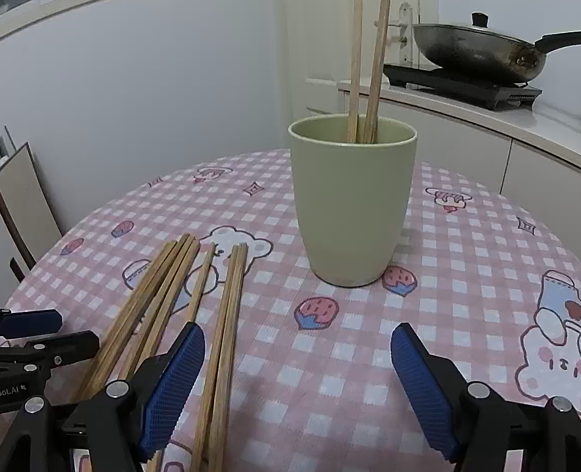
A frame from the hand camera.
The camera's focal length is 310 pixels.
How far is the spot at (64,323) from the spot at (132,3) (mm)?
1498 mm
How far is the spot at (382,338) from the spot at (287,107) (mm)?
1670 mm
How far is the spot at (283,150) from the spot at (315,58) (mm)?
1121 mm
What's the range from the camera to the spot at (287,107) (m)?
1.654 m
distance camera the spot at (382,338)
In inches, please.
6.9 in
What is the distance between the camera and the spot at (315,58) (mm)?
1312 mm
